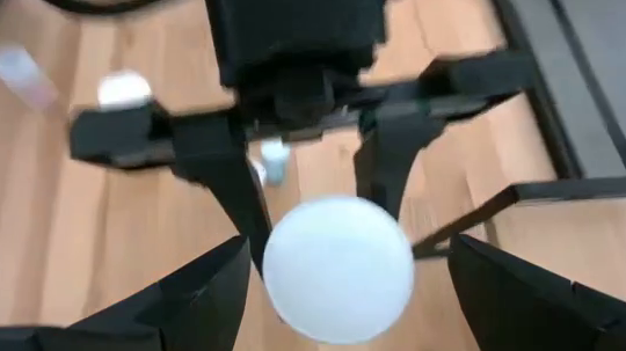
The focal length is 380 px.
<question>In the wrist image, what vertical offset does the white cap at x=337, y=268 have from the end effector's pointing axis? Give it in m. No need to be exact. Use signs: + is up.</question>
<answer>-0.01</answer>
